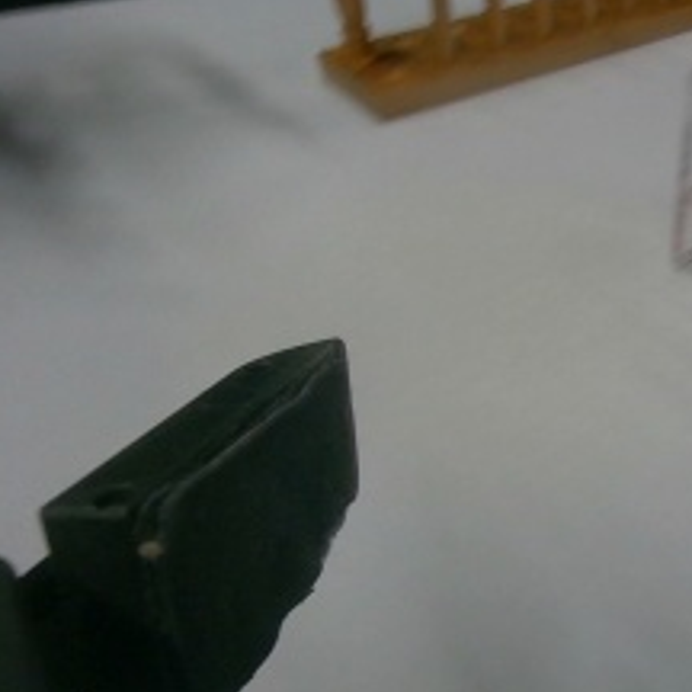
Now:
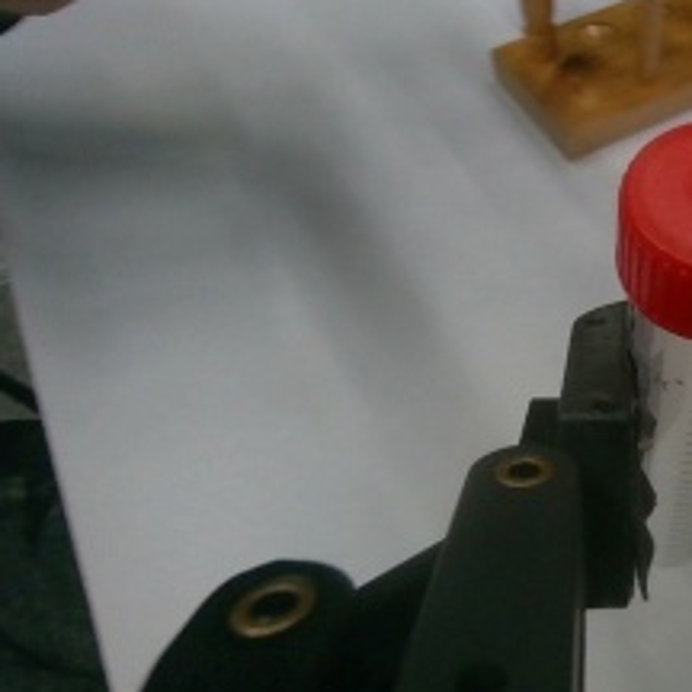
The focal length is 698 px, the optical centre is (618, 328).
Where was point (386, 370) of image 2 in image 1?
[189, 255]
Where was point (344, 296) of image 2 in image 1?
[157, 213]
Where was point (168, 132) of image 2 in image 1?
[0, 122]
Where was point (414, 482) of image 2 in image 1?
[204, 323]
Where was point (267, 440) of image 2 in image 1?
[61, 306]
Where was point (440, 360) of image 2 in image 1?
[242, 246]
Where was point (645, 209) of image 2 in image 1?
moved
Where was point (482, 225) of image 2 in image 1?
[295, 165]
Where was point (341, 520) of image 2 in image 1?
[125, 352]
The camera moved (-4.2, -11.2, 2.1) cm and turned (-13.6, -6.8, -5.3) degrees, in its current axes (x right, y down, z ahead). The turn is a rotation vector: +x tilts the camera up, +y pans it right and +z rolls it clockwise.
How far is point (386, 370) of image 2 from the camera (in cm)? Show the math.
In image 1: (189, 255)
Lens distortion: small
Corrected for the turn = (189, 255) rotated by (13.6, 6.8, 5.3) degrees = (291, 54)
Disparity in y = 54 - 370 = -316 px
Pixels from centre = 54 - 328 = -274 px
Depth = (focal length × move down - pixels from centre × move ahead) / disparity = (698 × (-11.2) - (-274) × 2.1) / (-316) = (-7817.6 - (-575.4)) / (-316) = -7242.2 / (-316) = 22.9 cm
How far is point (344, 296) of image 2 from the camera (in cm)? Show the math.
In image 1: (157, 213)
Lens distortion: small
Corrected for the turn = (157, 213) rotated by (13.6, 6.8, 5.3) degrees = (259, 7)
Disparity in y = 7 - 296 = -289 px
Pixels from centre = 7 - 328 = -321 px
Depth = (focal length × move down - pixels from centre × move ahead) / disparity = (698 × (-11.2) - (-321) × 2.1) / (-289) = (-7817.6 - (-674.1)) / (-289) = -7143.5 / (-289) = 24.7 cm
